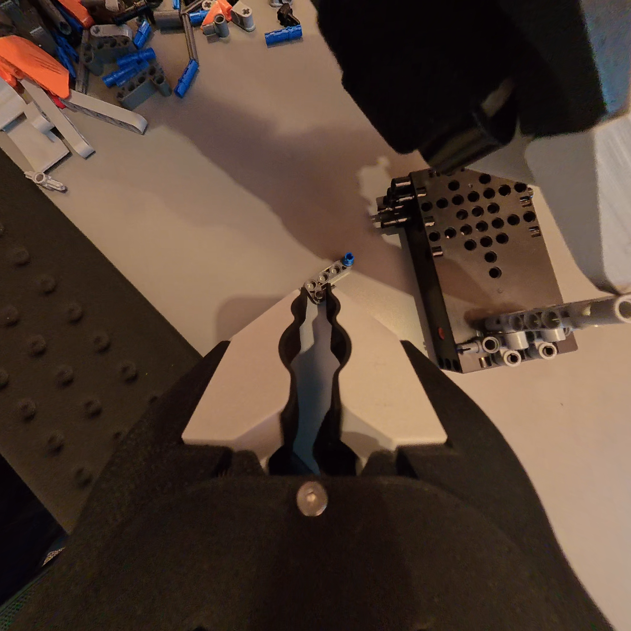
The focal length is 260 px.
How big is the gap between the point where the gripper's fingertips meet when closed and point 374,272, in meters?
0.036

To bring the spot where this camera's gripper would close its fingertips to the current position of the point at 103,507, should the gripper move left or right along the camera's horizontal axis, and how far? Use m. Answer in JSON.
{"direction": "left", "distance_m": 0.041}

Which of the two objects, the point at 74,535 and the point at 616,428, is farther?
the point at 616,428

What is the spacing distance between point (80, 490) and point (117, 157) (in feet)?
0.616

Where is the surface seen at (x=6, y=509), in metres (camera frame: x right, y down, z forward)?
(-0.192, 0.121, 0.165)

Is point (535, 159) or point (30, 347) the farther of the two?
point (30, 347)

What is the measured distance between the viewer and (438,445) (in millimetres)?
63

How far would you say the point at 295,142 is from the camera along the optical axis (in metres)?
0.165

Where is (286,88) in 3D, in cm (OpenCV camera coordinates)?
(-1.9, -14.5, 16.9)

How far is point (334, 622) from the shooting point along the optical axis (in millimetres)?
37

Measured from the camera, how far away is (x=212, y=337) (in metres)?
0.155

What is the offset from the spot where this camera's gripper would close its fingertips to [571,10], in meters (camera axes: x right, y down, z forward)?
(0.031, -0.023, -0.119)

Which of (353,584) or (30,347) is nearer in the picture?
(353,584)

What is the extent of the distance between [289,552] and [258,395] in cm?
3.7

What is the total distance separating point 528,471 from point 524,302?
94 millimetres

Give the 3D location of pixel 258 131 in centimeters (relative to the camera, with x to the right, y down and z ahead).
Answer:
(-3.6, -11.5, 16.6)

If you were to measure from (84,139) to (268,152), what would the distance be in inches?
4.45

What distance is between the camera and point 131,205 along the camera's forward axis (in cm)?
16.3

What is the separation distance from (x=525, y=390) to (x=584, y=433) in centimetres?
3.7

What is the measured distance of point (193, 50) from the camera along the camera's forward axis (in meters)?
0.166

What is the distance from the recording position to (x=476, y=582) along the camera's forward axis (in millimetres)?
40

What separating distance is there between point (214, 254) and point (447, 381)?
0.140 metres

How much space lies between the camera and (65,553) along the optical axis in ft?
0.149

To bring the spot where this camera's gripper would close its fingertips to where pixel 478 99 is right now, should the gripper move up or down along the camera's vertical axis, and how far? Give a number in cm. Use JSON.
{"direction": "up", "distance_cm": 2.7}

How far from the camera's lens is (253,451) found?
0.217 feet
